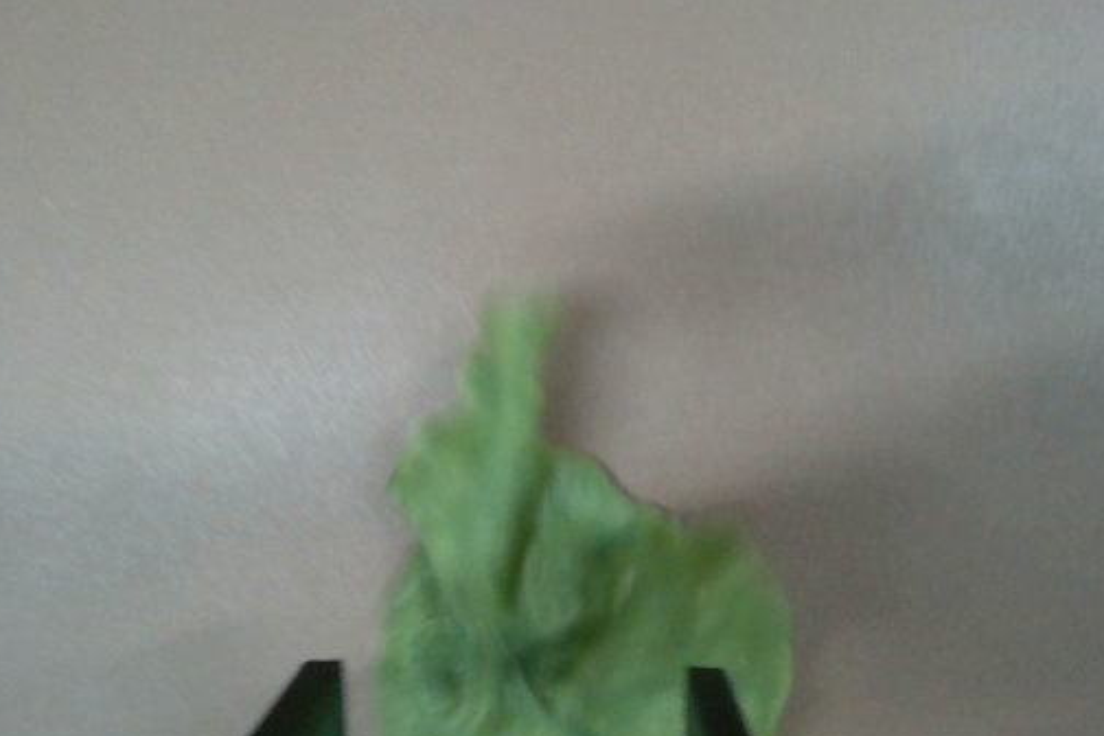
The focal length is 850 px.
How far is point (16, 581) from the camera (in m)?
0.219
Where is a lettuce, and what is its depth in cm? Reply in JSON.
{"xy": [553, 605], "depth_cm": 20.0}
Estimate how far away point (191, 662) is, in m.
0.218
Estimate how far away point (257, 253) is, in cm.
20.8
